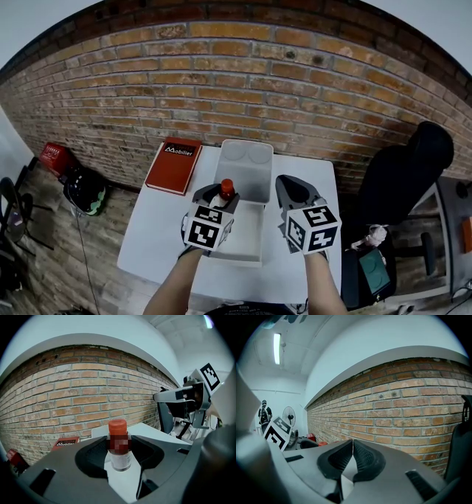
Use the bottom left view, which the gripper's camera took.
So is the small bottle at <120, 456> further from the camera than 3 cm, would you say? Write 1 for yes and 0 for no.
1

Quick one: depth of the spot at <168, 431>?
46.1 cm.

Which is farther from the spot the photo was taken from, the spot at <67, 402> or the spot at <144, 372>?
The spot at <144, 372>.

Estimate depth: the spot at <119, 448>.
7.6 cm.

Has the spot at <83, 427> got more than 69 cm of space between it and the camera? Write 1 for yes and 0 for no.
0

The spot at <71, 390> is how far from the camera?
27.2 cm.

